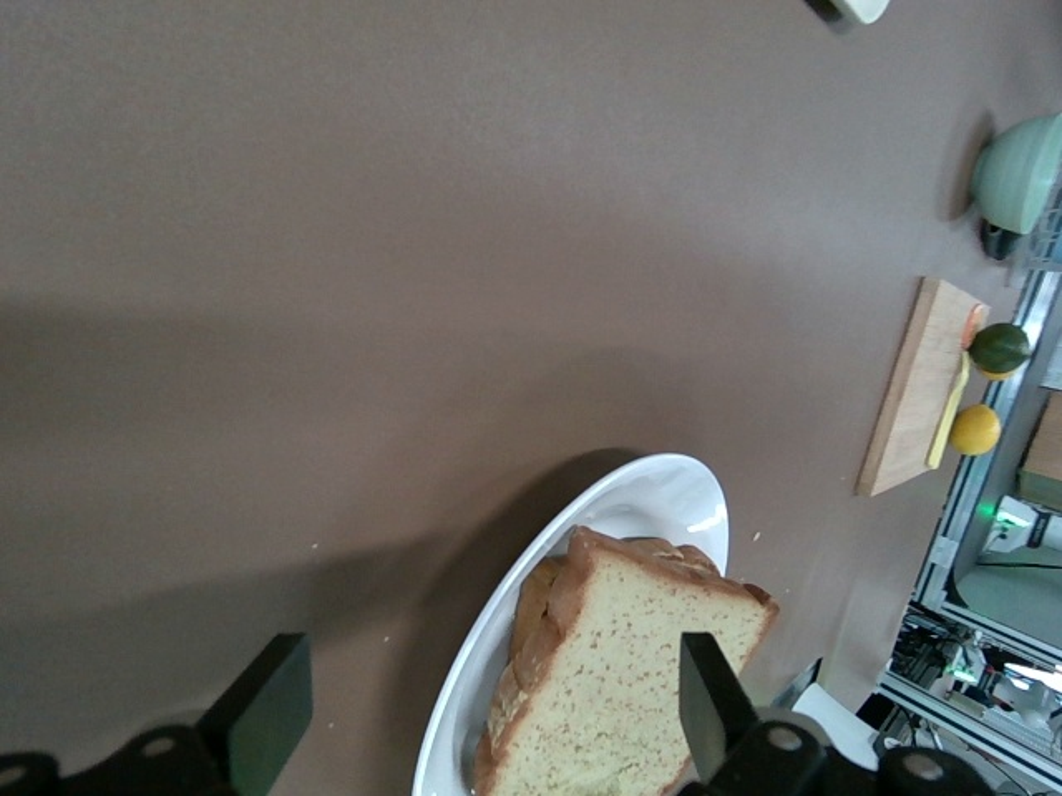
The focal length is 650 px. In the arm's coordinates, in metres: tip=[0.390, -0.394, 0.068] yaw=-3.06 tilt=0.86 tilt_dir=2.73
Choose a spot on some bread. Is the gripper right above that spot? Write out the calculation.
Bread: at (584, 722)
Where the gripper would land: (346, 530)
Error right in the image ≈ 0.067 m
Error up in the image ≈ -0.113 m
Image right, in the arm's axes = (cos(yaw), sin(yaw)) = (cos(-3.06), sin(-3.06)) = (-0.997, -0.082)
Image up, in the arm's axes = (-sin(yaw), cos(yaw)) = (0.082, -0.997)
Move = error right · image right + error up · image up = 0.067 · (-0.997, -0.082) + (-0.113) · (0.082, -0.997) = (-0.076, 0.107) m
Goal = tip + move = (0.390, -0.394) + (-0.076, 0.107) = (0.314, -0.287) m
Distance to move = √((-0.076)² + 0.107²) = 0.131 m
Lined up (within 0.02 m)? 0.131 ≥ 0.02, so no
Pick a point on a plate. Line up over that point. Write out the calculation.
Plate: at (666, 496)
Where the gripper would land: (346, 530)
Error right in the image ≈ 0.156 m
Error up in the image ≈ -0.053 m, after correcting for the viewing angle (in raw pixels, the point is above the landing spot)
Image right, in the arm's axes = (cos(yaw), sin(yaw)) = (cos(-3.06), sin(-3.06)) = (-0.997, -0.082)
Image up, in the arm's axes = (-sin(yaw), cos(yaw)) = (0.082, -0.997)
Move = error right · image right + error up · image up = 0.156 · (-0.997, -0.082) + (-0.053) · (0.082, -0.997) = (-0.160, 0.040) m
Goal = tip + move = (0.390, -0.394) + (-0.160, 0.040) = (0.230, -0.354) m
Distance to move = √((-0.160)² + 0.040²) = 0.165 m
Lined up already (within 0.02 m)? 0.165 ≥ 0.02, so no
